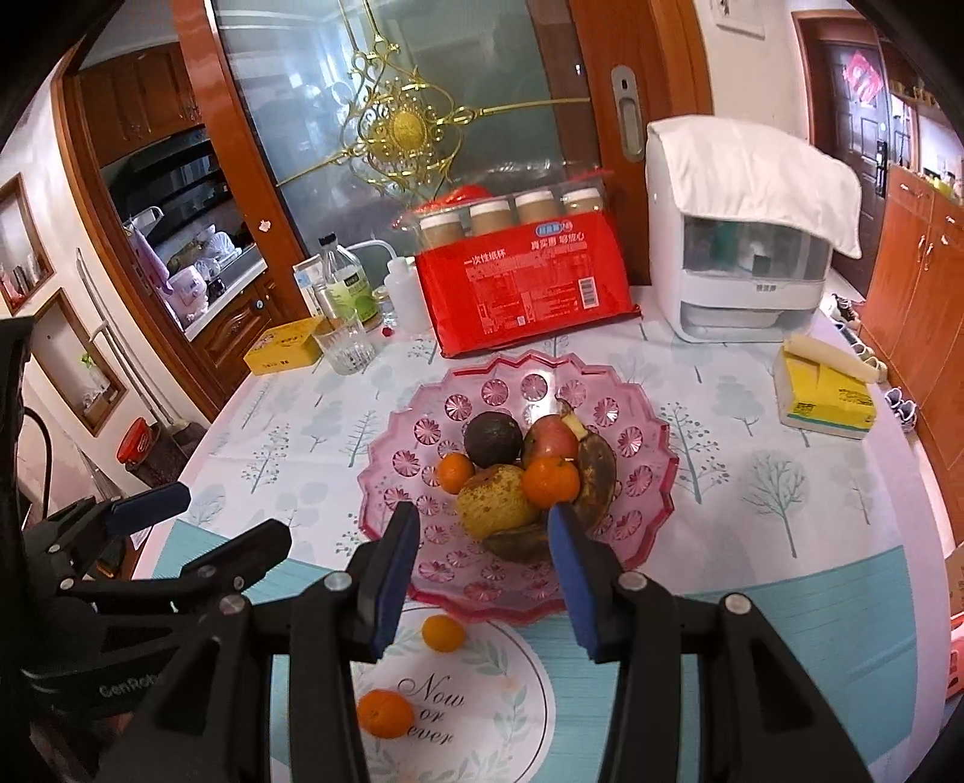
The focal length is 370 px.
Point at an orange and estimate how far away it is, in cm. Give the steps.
Location: (550, 479)
Opposite edges: (522, 490), (578, 472)
Size in pixels = √((578 − 522)² + (490 − 472)²) = 59 px
Physical size ≈ 4.6 cm
Distance = focal length × physical size ÷ size in pixels = 370 × 4.6 ÷ 59 = 28.8 cm
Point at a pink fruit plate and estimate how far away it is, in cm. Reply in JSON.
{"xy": [476, 585], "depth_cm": 25.9}
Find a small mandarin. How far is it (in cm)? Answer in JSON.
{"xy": [443, 634], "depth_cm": 25.1}
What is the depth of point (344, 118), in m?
0.45
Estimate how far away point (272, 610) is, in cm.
6.2
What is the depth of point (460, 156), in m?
0.49
